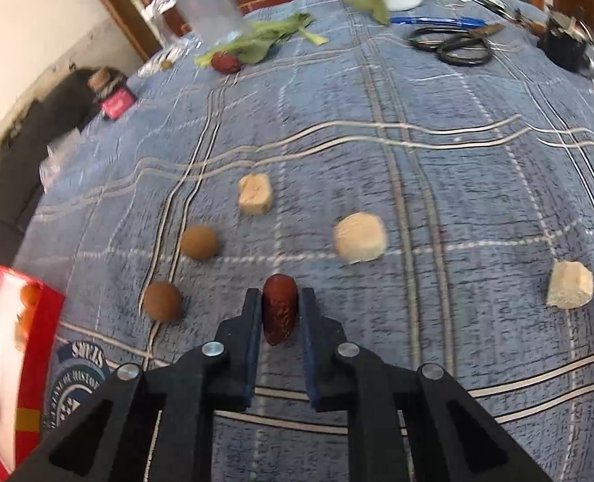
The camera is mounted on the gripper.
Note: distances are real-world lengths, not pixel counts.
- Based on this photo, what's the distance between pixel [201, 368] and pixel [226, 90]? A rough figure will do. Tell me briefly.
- About 28 centimeters.
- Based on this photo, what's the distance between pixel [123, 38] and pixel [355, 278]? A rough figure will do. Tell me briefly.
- About 180 centimeters.
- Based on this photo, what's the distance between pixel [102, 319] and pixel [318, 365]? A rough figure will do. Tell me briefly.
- About 17 centimeters.
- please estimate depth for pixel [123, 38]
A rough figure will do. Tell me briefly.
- About 103 centimeters.
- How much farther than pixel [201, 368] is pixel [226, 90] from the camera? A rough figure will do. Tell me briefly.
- Close to 19 centimeters.
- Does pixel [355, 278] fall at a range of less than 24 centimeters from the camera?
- yes
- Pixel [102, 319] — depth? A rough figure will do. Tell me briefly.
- It's roughly 16 centimeters from the lens.
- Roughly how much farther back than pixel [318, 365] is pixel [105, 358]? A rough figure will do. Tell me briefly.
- Roughly 7 centimeters farther from the camera.
